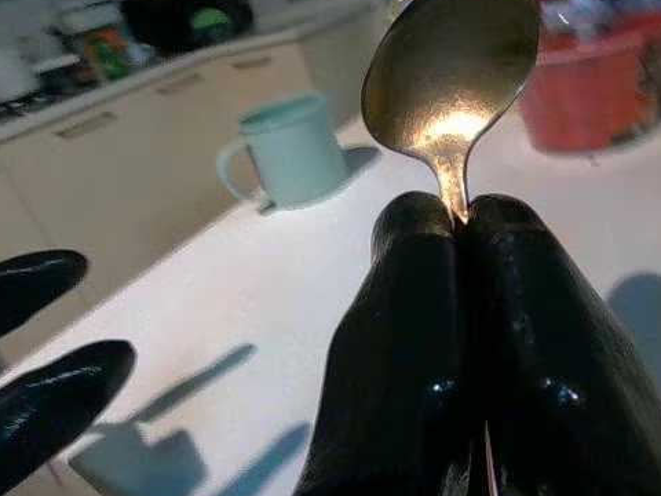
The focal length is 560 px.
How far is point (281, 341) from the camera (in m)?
0.306
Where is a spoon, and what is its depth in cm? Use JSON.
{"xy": [449, 68], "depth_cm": 12.1}
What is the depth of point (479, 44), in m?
0.121
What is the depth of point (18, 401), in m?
0.158
